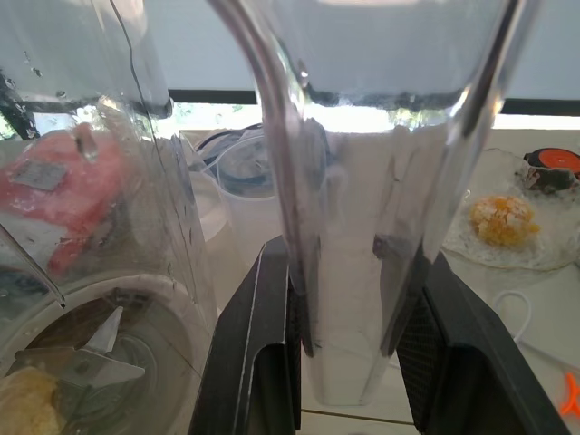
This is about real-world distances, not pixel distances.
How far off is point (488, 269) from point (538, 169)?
139 mm

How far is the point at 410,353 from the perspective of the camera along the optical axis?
73mm

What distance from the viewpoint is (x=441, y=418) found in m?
0.065

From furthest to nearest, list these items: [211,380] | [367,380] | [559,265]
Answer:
[559,265] → [367,380] → [211,380]

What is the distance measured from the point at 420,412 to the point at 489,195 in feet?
1.233

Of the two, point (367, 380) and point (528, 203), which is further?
point (528, 203)

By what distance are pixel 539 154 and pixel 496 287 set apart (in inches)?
7.50

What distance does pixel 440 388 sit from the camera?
6.3 centimetres

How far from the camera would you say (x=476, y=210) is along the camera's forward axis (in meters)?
0.373

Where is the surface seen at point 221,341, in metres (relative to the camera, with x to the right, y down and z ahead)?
(-0.011, 0.021, 0.061)

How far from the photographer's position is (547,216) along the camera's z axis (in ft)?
1.189

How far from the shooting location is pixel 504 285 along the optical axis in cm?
33.9

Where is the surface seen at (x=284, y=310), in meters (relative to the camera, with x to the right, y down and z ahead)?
(-0.001, 0.017, 0.064)

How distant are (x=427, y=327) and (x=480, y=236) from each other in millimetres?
341

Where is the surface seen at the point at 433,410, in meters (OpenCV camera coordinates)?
(0.027, 0.036, 0.066)

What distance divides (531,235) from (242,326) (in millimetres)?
383

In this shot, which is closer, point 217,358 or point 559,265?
point 217,358

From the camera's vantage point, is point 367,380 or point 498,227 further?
point 498,227

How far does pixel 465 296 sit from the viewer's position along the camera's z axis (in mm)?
70

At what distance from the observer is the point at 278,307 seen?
0.211 feet

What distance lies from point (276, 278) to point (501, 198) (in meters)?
0.388

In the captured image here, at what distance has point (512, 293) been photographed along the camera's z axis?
332 millimetres

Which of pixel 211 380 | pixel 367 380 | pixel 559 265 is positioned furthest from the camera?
pixel 559 265
